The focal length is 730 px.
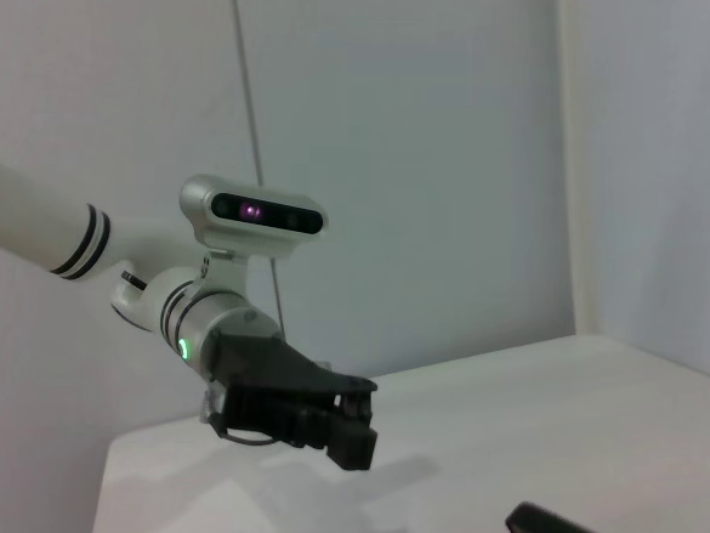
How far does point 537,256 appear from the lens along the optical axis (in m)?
0.861

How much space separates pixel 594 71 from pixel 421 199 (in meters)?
0.226

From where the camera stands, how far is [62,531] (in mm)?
753

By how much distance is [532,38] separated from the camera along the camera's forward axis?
789mm

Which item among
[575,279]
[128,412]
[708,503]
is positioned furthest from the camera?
[575,279]

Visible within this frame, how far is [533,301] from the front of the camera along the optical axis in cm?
87.5

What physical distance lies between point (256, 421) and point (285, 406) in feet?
0.059

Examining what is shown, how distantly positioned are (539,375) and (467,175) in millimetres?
229

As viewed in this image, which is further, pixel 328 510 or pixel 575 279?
pixel 575 279

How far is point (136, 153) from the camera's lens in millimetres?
694

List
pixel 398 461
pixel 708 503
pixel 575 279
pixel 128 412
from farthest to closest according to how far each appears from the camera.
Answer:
pixel 575 279, pixel 128 412, pixel 398 461, pixel 708 503

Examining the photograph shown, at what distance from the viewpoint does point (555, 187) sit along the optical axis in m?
0.846

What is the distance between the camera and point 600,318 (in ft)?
2.884

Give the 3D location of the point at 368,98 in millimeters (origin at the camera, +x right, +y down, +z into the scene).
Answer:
(14, -171, 750)

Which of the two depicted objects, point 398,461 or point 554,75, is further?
point 554,75

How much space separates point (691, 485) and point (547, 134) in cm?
41.6

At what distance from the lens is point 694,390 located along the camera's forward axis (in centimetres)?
70.6

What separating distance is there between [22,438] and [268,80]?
42.2 centimetres

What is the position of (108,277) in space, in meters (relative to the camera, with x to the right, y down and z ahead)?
(-0.237, 0.011, 0.712)

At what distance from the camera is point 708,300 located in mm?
702

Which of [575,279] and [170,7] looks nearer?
[170,7]

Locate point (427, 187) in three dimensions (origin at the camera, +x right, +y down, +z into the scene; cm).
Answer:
(7.9, -8.6, 79.6)

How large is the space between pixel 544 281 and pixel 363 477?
0.378 m
